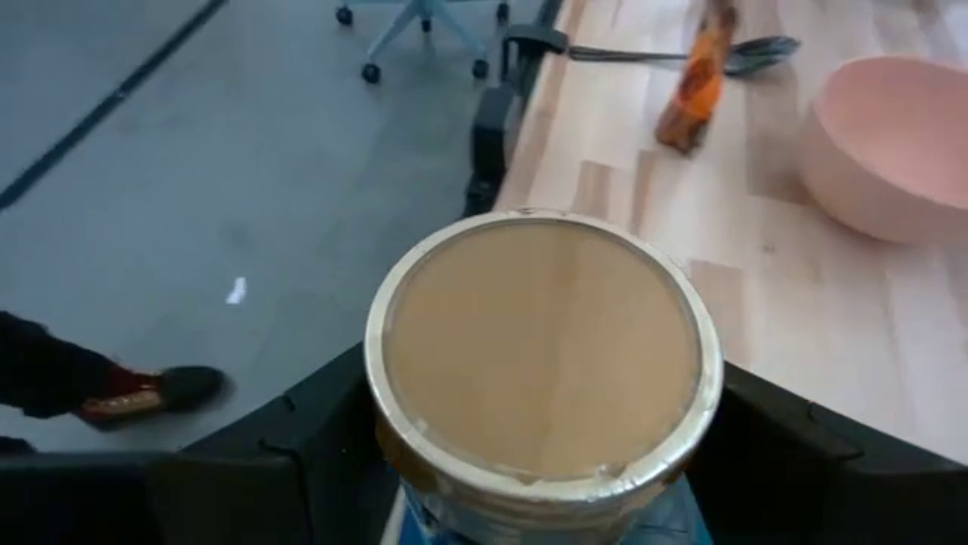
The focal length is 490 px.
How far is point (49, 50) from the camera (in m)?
1.805
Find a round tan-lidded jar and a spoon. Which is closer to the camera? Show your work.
Round tan-lidded jar: pixel (546, 361), depth ~ 8.1 cm
Spoon: pixel (758, 53), depth ~ 44.5 cm
Comparison: 8.1 < 44.5
Closer to the camera: round tan-lidded jar
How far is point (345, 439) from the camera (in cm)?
7.4
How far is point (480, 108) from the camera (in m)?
0.346
